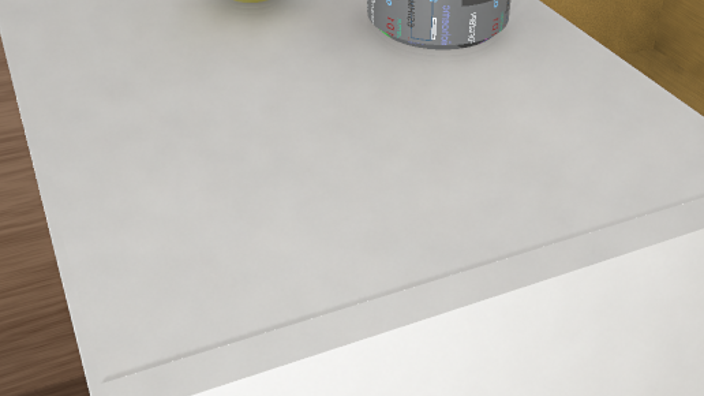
Depth comparison between the spot at pixel x=186, y=370 and the spot at pixel x=435, y=185: which is farther? -> the spot at pixel x=435, y=185
Which sits closer to the camera, the spot at pixel x=401, y=94 or the spot at pixel x=14, y=340, in this frame? -> the spot at pixel x=401, y=94
Estimate the true distance between the spot at pixel x=14, y=340 and the spot at pixel x=191, y=73. Measure in cm. -> roughly 57.5 cm
Guess how far the spot at pixel x=191, y=73 is from the lens. Measure in cm. -> roughly 48.7 cm
Tell me the distance between the spot at pixel x=23, y=388 and the spot at pixel x=625, y=318. Measure in cm. -> roughly 78.0 cm
Is the spot at pixel x=625, y=318 less than 16 cm out from the lens? -> no
Looking at this photo, what's the depth of the spot at pixel x=23, y=388 in cm? -> roughly 99.4 cm
distance from the spot at pixel x=401, y=94 to the spot at pixel x=435, y=185 in cm? -> roughly 8.2 cm
